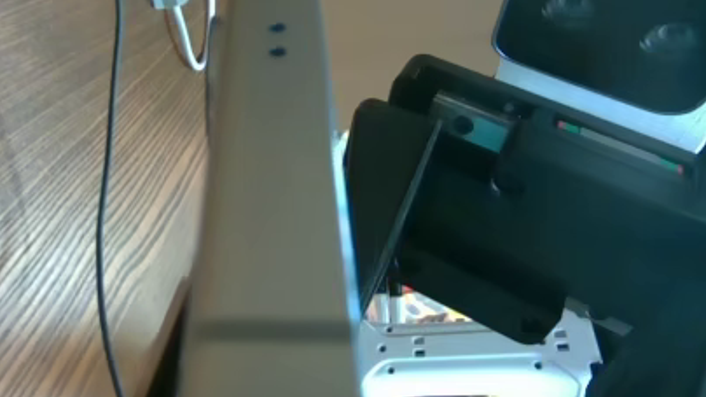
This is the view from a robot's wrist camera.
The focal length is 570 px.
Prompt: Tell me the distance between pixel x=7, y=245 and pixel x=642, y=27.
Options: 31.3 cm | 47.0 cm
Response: 31.3 cm

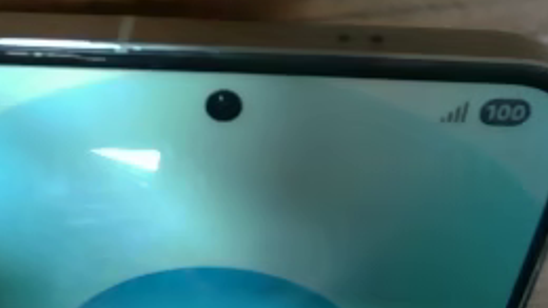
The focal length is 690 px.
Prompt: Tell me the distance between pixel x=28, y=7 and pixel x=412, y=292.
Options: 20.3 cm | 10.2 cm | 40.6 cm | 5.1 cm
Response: 5.1 cm

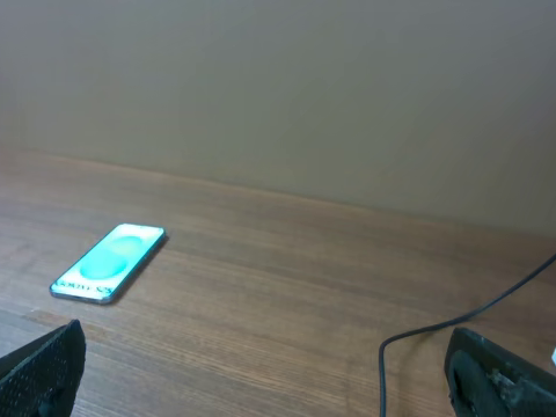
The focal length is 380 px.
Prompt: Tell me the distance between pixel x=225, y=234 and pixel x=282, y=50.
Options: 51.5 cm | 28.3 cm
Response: 28.3 cm

